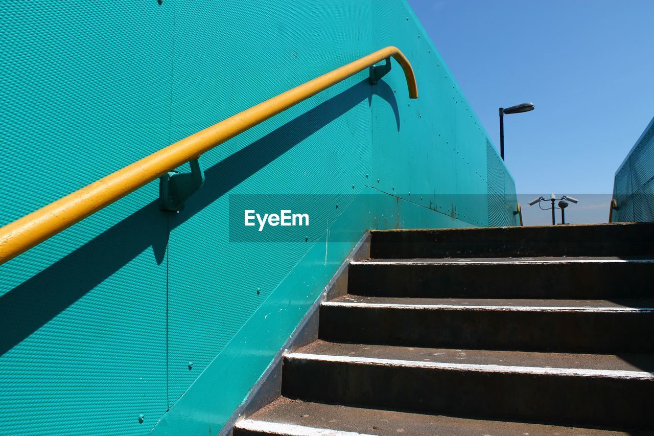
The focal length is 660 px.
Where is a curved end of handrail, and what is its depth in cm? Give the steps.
Location: (405, 69)
Edges: (392, 46), (417, 97)
Span in the image = √((417 − 392)² + (97 − 46)²) = 57 px
Real span ≈ 21.6 cm
Depth = focal length × real span ÷ span in the image = 660 × 21.6 ÷ 57 = 250.1 cm
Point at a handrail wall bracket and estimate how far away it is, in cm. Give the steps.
Location: (179, 187)
Edges: (159, 208), (200, 163)
Span in the image = √((200 − 159)² + (208 − 163)²) = 61 px
Real span ≈ 12.0 cm
Depth = focal length × real span ÷ span in the image = 660 × 12.0 ÷ 61 = 129.8 cm
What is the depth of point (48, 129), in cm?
110.4
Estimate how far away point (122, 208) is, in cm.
121.8
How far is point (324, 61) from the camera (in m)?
1.960
